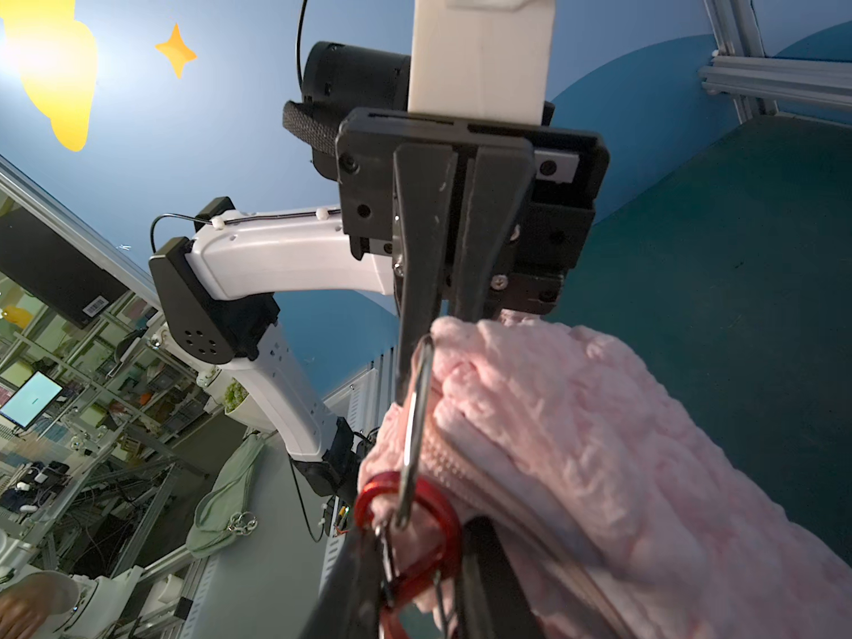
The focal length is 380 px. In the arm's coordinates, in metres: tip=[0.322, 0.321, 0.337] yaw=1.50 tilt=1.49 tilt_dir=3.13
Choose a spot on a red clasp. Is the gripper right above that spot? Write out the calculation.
Red clasp: at (445, 520)
Going straight down, the gripper lands: below the picture
Offset right in the picture ≈ 0.020 m
Offset up in the picture ≈ -0.009 m, after correcting for the viewing angle (in raw pixels, the point is above the landing spot)
Picture right, in the arm's axes = (cos(yaw), sin(yaw)) = (cos(1.50), sin(1.50)) = (0.071, 0.997)
Picture up, in the arm's axes = (-sin(yaw), cos(yaw)) = (-0.997, 0.071)
Move = offset right × picture right + offset up × picture up = 0.020 × (0.071, 0.997) + (-0.009) × (-0.997, 0.071) = (0.010, 0.019) m
New position = tip + move = (0.322, 0.321) + (0.010, 0.019) = (0.332, 0.340) m
Length of the move = √(0.010² + 0.019²) = 0.021 m
Lined up (within 0.02 m)? 0.021 ≥ 0.02, so no
